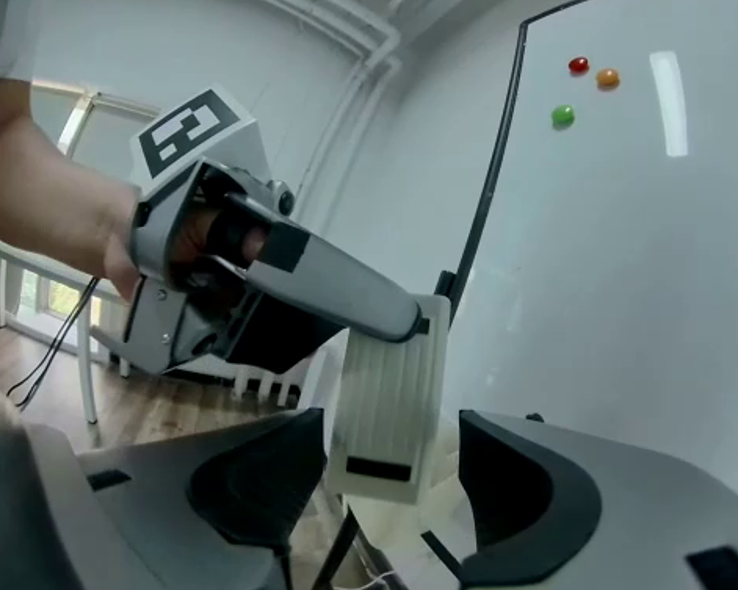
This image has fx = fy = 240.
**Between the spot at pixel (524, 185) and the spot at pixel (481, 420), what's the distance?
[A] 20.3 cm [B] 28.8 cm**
B

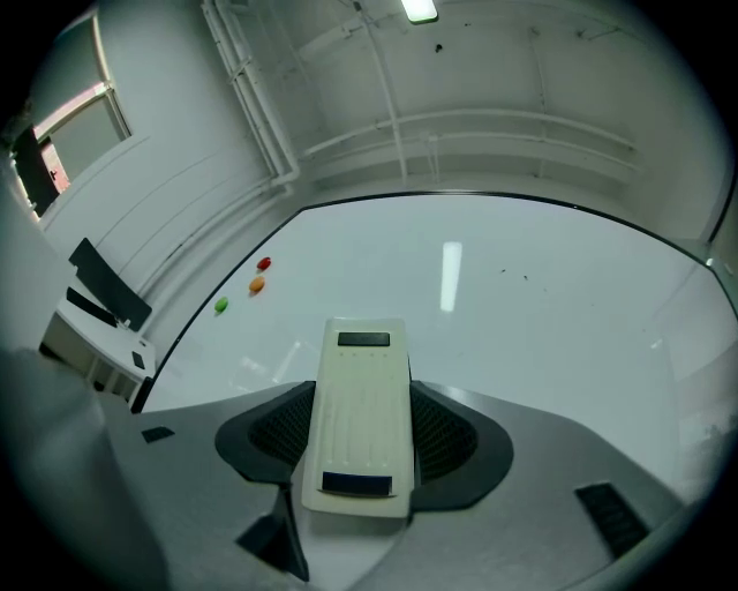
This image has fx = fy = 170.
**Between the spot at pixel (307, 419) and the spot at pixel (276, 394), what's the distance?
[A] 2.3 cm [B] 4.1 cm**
A

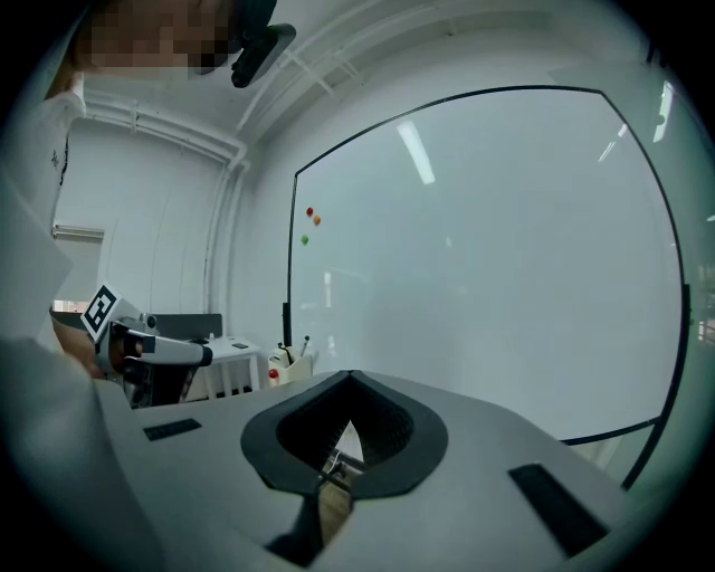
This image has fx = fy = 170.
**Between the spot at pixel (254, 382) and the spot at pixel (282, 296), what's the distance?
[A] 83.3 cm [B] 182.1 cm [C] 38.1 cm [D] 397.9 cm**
A

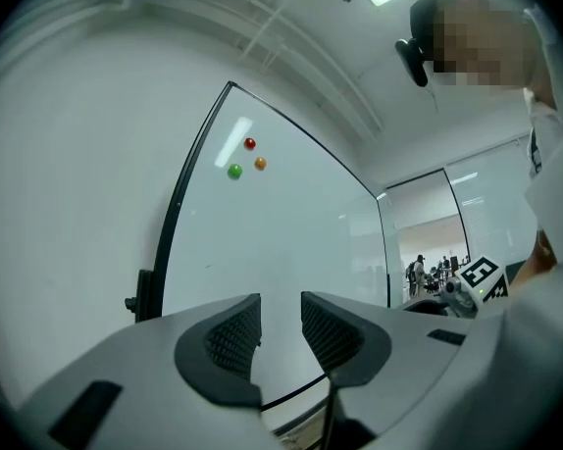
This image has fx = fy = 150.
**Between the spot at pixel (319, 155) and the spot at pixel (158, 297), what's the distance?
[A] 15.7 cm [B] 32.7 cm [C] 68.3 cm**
C

